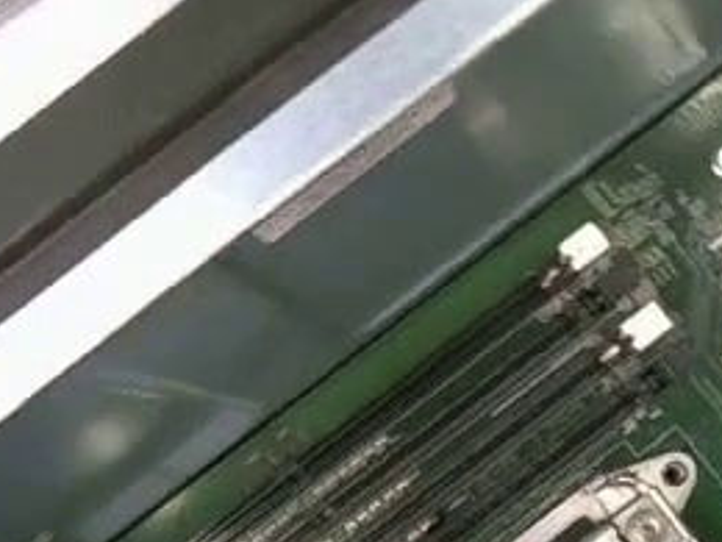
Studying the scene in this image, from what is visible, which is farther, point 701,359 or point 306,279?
point 701,359

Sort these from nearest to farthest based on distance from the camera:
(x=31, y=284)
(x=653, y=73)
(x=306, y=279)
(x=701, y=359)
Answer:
(x=31, y=284) → (x=306, y=279) → (x=653, y=73) → (x=701, y=359)

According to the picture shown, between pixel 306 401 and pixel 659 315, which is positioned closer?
pixel 659 315

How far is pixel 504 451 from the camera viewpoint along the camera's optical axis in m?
0.234

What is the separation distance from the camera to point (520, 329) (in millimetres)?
238

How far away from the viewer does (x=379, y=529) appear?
0.768 feet

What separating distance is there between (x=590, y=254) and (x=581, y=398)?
1.30 inches

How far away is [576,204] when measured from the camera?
0.790 feet

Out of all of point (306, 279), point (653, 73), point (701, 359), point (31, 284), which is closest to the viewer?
point (31, 284)

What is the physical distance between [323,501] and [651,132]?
10.8cm

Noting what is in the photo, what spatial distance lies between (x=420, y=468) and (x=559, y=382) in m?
0.035

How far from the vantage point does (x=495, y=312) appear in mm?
236

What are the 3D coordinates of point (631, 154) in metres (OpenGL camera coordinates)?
(0.060, 0.025, -0.242)

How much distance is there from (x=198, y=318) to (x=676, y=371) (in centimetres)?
11.7

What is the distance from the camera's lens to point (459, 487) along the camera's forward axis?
0.766 ft

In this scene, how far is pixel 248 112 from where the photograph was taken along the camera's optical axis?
9.7 cm

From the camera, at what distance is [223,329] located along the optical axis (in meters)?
0.163

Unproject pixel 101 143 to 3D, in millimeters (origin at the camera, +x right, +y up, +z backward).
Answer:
(-21, 10, -97)

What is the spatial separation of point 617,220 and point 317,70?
0.510 feet

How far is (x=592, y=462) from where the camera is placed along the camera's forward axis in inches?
9.14

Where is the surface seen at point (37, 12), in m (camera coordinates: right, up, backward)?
(-0.079, 0.063, -0.293)

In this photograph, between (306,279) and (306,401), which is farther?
(306,401)

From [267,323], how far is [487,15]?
0.090 m
